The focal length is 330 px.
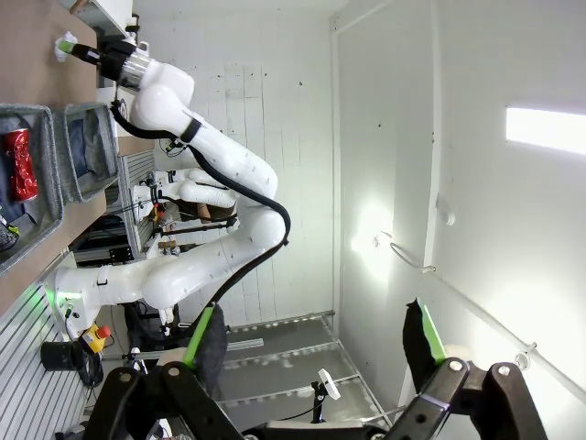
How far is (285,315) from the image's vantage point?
4270mm

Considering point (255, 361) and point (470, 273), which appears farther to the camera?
point (255, 361)

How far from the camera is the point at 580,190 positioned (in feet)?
3.936

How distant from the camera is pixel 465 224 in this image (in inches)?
83.22

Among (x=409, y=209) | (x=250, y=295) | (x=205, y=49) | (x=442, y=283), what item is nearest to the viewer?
(x=442, y=283)

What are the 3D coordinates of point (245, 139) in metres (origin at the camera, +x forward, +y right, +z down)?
(3.472, -0.557, -0.924)

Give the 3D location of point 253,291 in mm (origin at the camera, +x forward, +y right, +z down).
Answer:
(4012, -546, 804)

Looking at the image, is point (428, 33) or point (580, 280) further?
point (428, 33)

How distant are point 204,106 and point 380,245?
90.72 inches

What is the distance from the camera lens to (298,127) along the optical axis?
3.619 m

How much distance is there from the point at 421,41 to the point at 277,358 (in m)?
3.574

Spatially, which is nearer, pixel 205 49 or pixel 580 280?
pixel 580 280

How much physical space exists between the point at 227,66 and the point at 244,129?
0.723 m

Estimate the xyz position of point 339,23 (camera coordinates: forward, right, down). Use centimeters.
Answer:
(330.5, 47.8, -231.6)

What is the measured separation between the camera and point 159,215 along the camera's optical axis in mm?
2333

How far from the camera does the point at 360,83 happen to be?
126.20 inches

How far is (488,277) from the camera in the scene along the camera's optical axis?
1924mm

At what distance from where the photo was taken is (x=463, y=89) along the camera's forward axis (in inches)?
75.34

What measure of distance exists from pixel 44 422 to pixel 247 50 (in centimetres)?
356.9

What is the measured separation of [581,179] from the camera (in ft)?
3.888

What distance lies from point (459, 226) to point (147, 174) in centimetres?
227.1

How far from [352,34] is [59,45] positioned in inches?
129.70

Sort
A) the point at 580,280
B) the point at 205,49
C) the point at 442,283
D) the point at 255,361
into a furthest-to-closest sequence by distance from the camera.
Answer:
1. the point at 255,361
2. the point at 205,49
3. the point at 442,283
4. the point at 580,280
